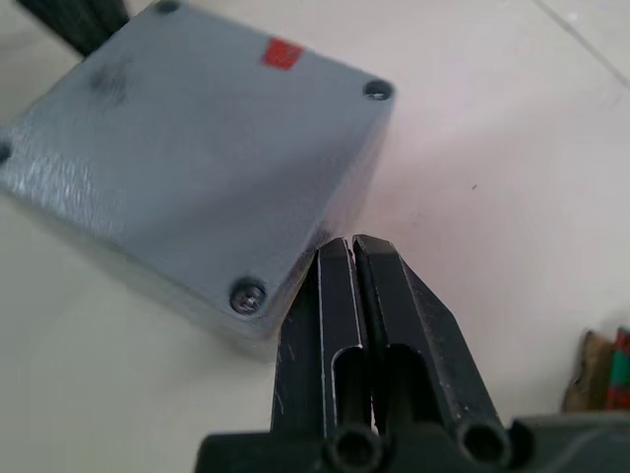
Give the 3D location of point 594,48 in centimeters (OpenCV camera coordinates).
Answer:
(13.5, -9.1, 18.8)

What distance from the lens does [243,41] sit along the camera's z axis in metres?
0.102

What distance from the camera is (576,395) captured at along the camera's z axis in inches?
4.55

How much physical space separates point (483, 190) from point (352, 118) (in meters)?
0.074

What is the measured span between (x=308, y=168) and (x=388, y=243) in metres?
0.026

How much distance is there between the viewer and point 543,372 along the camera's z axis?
118mm

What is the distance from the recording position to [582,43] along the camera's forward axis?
18.9cm

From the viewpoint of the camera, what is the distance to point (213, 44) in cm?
10.0

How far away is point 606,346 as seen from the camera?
122 mm

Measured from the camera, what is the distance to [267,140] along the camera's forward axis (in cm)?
8.9

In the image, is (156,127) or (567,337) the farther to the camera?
(567,337)

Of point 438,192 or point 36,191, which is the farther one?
point 438,192

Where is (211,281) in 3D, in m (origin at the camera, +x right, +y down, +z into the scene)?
(-0.020, 0.009, 0.074)

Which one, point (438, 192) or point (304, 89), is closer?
point (304, 89)

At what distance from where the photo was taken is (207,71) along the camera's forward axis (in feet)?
0.317

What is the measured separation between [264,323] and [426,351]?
0.032m

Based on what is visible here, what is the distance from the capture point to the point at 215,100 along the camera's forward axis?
0.305 ft

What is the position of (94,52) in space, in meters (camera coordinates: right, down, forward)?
(-0.056, -0.045, 0.095)

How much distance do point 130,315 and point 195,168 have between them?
0.192 feet

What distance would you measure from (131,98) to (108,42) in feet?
0.065
